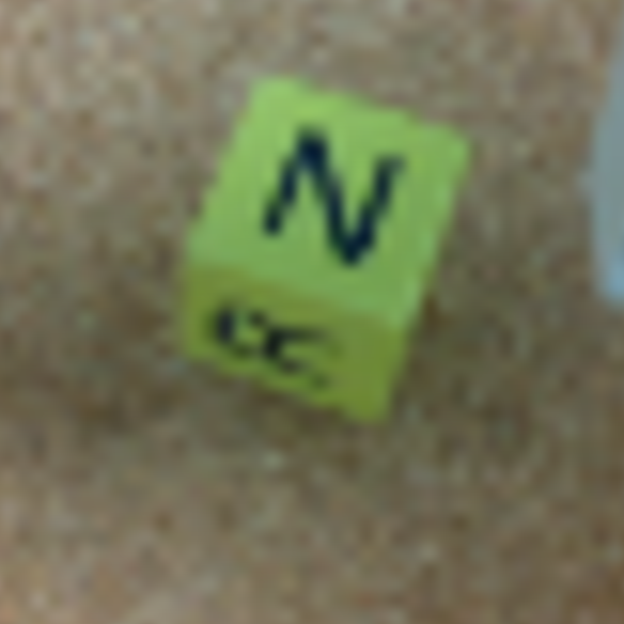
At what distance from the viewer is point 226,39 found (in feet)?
0.954

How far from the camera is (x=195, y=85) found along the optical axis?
28.6 centimetres

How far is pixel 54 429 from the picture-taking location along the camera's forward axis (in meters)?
0.255

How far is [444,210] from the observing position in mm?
244

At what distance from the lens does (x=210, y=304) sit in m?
0.246

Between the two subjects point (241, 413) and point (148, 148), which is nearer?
point (241, 413)

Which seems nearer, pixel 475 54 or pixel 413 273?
pixel 413 273

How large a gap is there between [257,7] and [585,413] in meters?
0.095

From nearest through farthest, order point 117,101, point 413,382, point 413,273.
point 413,273, point 413,382, point 117,101

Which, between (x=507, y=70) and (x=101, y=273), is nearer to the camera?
(x=101, y=273)

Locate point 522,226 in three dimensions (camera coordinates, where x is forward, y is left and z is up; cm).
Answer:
(27.7, -3.5, 1.5)

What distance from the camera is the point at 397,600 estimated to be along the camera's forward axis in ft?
0.807

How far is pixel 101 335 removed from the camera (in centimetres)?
26.3

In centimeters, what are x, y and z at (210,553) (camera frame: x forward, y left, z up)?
(24.7, 1.5, -3.6)

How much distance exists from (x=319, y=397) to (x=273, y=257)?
30 mm

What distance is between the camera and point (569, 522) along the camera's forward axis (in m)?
0.253

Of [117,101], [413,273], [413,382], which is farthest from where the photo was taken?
[117,101]

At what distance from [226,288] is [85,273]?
0.035 metres

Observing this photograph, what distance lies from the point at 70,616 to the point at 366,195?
0.248ft

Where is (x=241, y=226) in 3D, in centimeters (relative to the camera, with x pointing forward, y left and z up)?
(24.0, 1.0, 1.3)

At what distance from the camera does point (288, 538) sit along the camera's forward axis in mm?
249

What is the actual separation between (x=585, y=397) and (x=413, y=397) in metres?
0.027

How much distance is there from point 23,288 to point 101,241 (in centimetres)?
1.5
